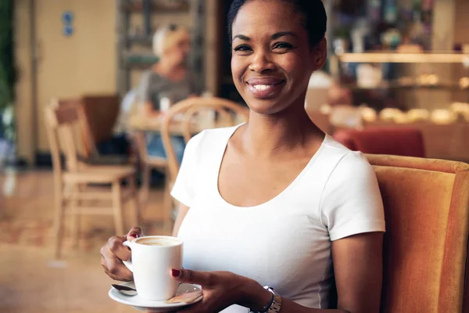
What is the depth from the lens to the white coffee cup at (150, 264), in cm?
102.2
